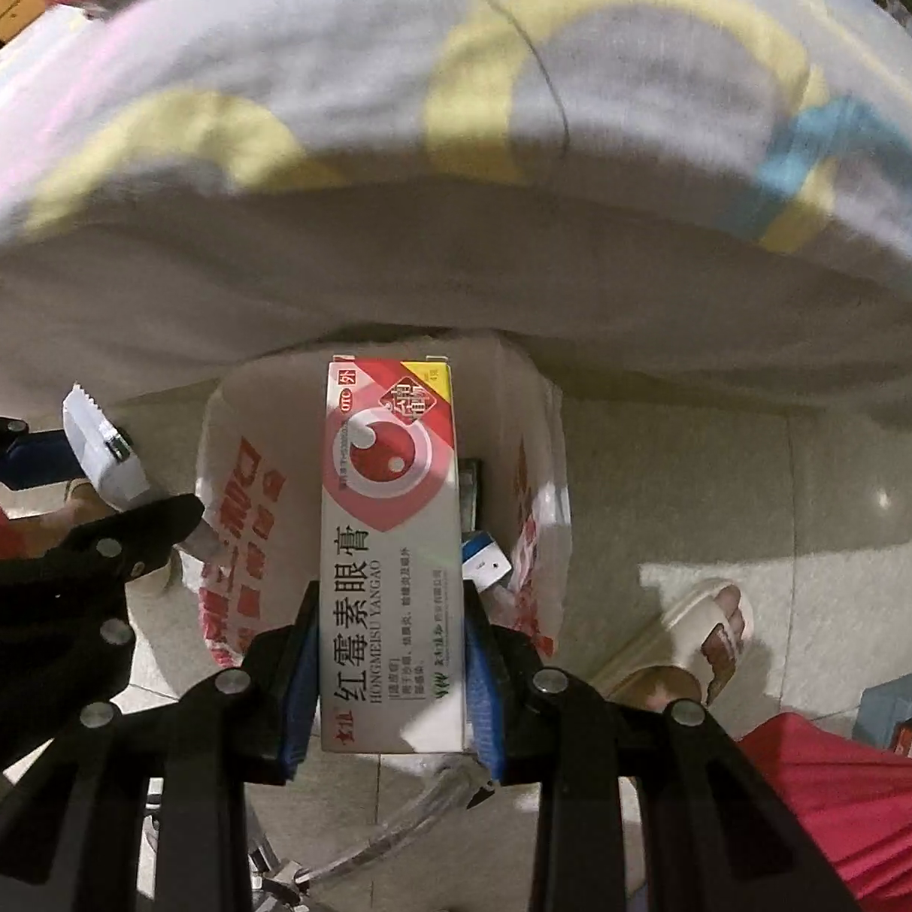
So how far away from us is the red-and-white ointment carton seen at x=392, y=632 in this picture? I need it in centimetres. about 9.9 cm
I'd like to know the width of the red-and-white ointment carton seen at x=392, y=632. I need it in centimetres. about 3.2 cm
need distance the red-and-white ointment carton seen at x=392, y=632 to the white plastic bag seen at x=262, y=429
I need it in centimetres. about 27.3 cm
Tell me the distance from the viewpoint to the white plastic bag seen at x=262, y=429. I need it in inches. about 13.5 in
